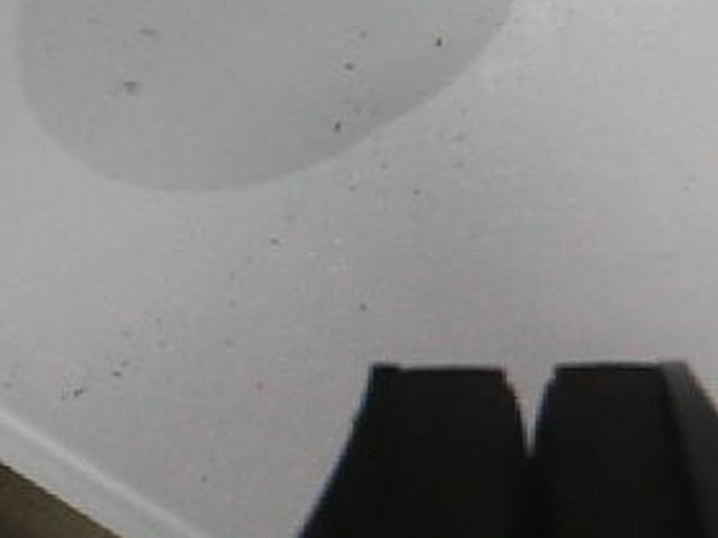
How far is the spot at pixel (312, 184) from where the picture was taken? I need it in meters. 0.331 meters
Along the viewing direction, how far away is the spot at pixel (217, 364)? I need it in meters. 0.322 meters
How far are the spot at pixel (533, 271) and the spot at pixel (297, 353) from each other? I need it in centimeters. 6.2 centimeters
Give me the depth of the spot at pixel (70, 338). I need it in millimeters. 327 millimeters
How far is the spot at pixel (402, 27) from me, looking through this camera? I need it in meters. 0.340 meters
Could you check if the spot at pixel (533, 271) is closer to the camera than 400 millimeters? Yes
